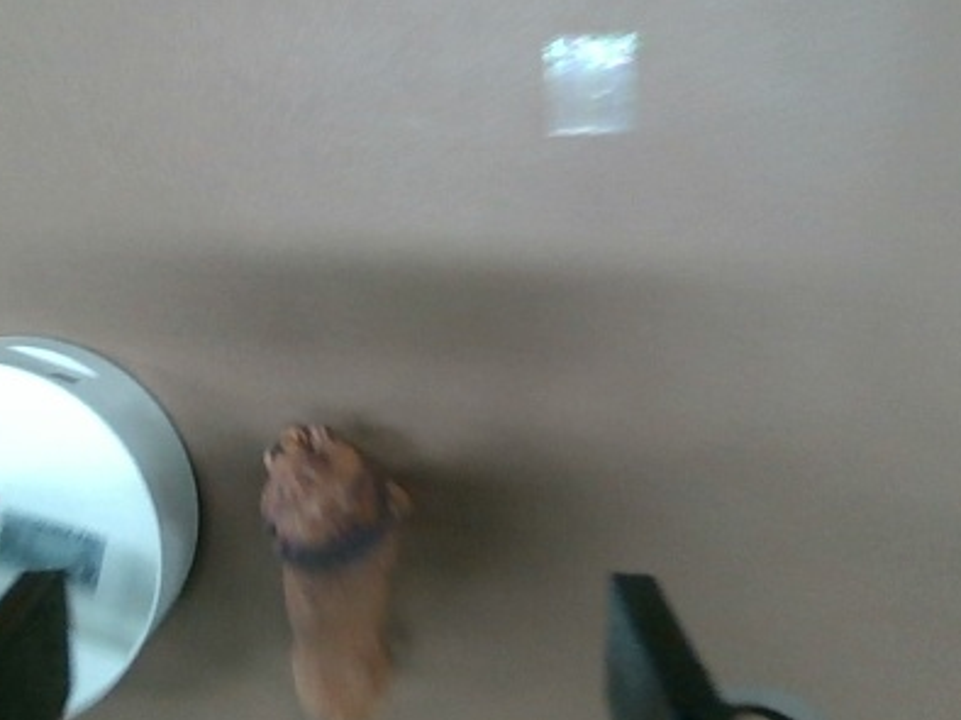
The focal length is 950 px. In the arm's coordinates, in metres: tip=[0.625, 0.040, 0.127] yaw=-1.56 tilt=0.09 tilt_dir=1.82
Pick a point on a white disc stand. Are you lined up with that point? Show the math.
White disc stand: pixel (3, 513)
Going straight down, the gripper lands at: (409, 385)
Error right in the image ≈ -0.123 m
Error up in the image ≈ -0.034 m
Image right, in the arm's axes = (cos(yaw), sin(yaw)) = (cos(-1.56), sin(-1.56)) = (0.011, -1.000)
Image up, in the arm's axes = (-sin(yaw), cos(yaw)) = (1.000, 0.011)
Move = error right × image right + error up × image up = -0.123 × (0.011, -1.000) + (-0.034) × (1.000, 0.011) = (-0.035, 0.123) m
Goal = tip + move = (0.625, 0.040) + (-0.035, 0.123) = (0.590, 0.163) m
Length of the move = √((-0.035)² + 0.123²) = 0.128 m
Lined up (within 0.02 m)? 0.128 ≥ 0.02, so no
